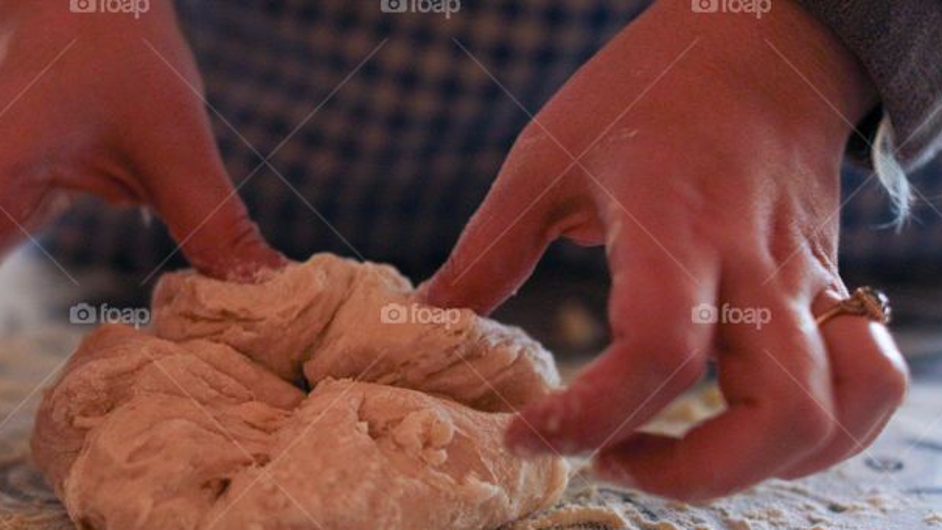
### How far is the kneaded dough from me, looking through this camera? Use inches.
It's roughly 22.5 inches from the lens.

